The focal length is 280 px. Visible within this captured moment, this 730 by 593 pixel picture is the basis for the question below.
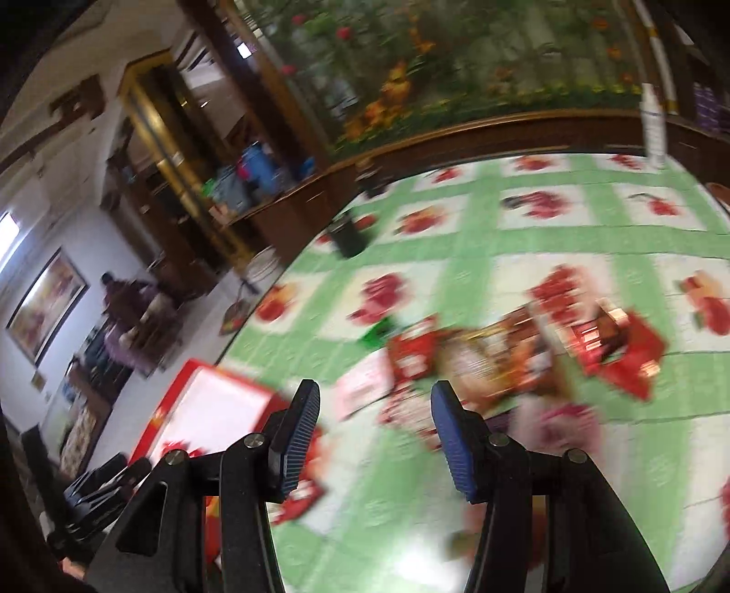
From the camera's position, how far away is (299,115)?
3.900 ft

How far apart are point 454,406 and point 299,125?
159.7 centimetres

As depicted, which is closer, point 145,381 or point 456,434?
point 456,434

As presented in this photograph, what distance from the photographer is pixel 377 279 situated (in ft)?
1.263

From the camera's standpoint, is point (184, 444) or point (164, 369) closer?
point (184, 444)

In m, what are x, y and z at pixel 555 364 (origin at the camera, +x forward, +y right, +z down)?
(0.160, 0.125, 0.034)

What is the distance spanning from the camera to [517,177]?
16.73 inches

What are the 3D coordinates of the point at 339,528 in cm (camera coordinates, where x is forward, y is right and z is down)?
(17.2, -2.6, 16.7)

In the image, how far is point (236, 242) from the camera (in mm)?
2047

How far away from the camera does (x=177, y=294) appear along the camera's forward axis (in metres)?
3.534

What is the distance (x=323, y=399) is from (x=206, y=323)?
2.972 metres

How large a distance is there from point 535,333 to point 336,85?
149.4 centimetres

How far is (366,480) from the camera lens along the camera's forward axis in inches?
7.73

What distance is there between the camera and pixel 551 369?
159 mm

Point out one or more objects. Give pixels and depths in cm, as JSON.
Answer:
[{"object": "box", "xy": [214, 401], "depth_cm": 33.0}]

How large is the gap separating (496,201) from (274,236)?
63.27 inches

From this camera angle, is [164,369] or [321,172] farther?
[164,369]

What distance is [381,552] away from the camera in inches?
5.79
